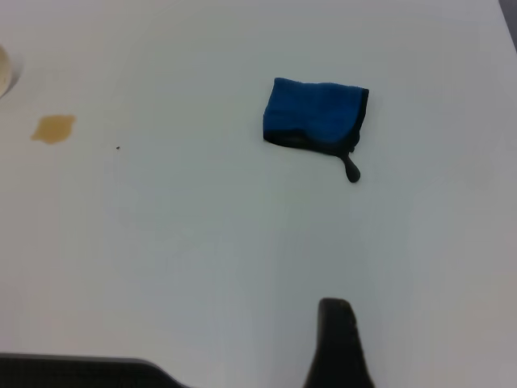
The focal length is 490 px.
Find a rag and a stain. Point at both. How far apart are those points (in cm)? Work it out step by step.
Rag: at (316, 113), depth ≈ 59.9 cm
Stain: at (53, 128), depth ≈ 60.5 cm
Offset in the image plane ≈ 32.1 cm
Depth offset = 60.5 - 59.9 = 0.6 cm
Distance = √(offset in the image plane² + depth offset²) = √(32.1² + 0.6²) = 32.1 cm
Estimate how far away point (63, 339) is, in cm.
47.1
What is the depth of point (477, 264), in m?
0.512
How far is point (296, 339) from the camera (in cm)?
47.1
